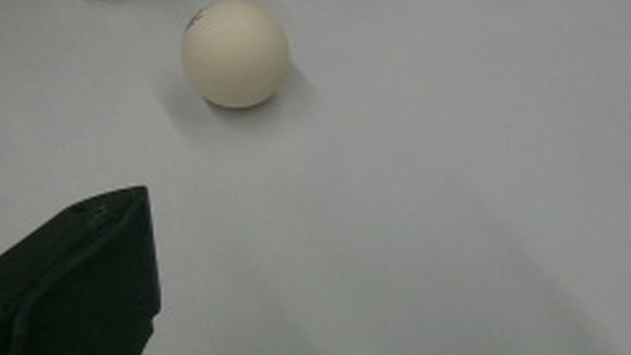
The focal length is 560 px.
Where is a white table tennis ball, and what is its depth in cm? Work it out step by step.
Position in the image: (236, 54)
Edges: (182, 53), (287, 53)
Apparent size = 287 - 182 = 105 px
True size ≈ 3.7 cm
Distance = focal length * true size / apparent size = 560 * 3.7 / 105 = 19.7 cm
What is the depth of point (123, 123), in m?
0.21
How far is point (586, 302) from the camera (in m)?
0.19
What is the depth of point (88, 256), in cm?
6.9
